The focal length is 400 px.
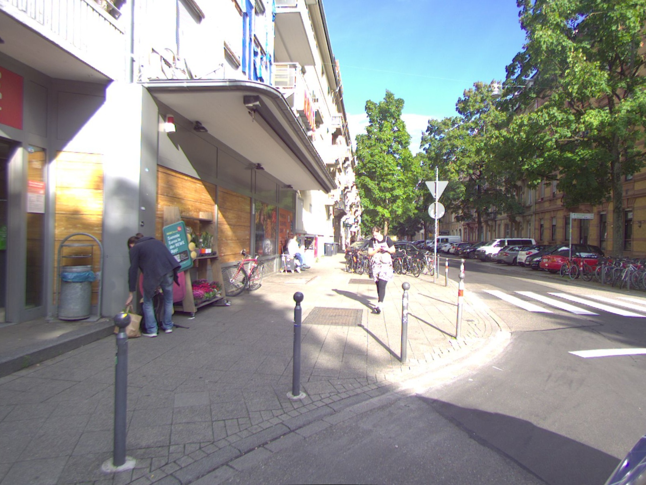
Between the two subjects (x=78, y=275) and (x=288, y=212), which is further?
(x=288, y=212)

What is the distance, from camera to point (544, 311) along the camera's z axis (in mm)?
8581

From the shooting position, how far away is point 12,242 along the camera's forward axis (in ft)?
17.6

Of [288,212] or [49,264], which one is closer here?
[49,264]

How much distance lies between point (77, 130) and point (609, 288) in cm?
1653

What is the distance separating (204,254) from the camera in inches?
298

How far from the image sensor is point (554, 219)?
117ft

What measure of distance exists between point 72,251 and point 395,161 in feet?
81.3

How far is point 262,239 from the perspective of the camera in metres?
13.2

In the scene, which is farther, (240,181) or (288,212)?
(288,212)

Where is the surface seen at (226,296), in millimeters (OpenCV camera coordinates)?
(-2126, 1153, 8906)

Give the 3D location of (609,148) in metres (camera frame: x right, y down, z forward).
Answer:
(15.14, -4.80, 20.72)

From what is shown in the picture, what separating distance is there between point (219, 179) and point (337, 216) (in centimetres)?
3235

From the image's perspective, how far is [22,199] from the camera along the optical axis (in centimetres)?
537

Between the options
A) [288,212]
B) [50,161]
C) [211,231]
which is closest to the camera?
[50,161]

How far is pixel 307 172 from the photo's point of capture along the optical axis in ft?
41.1

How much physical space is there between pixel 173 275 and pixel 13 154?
255cm

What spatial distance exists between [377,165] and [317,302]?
22.5 m

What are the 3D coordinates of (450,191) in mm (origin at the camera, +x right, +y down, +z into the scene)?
(11757, -4489, 36622)

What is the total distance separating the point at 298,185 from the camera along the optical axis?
1736 centimetres

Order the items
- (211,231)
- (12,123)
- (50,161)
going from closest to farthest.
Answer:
1. (12,123)
2. (50,161)
3. (211,231)

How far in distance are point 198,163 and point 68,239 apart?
2932mm

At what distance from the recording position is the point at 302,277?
44.2ft
